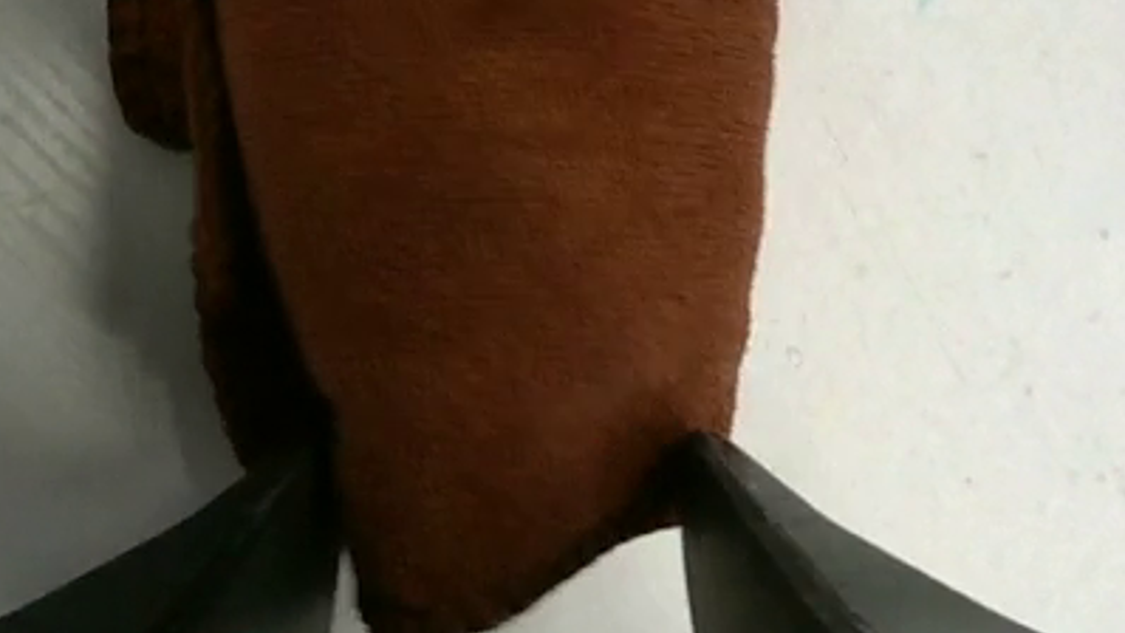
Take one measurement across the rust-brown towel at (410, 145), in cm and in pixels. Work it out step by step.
Real span ≈ 8.7 cm
Opposite edges: (122, 108), (761, 192)
Apparent span = √((761 − 122)² + (192 − 108)²) = 644 px
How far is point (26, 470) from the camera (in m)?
0.150
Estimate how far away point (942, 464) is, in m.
0.260
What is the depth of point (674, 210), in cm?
13.8
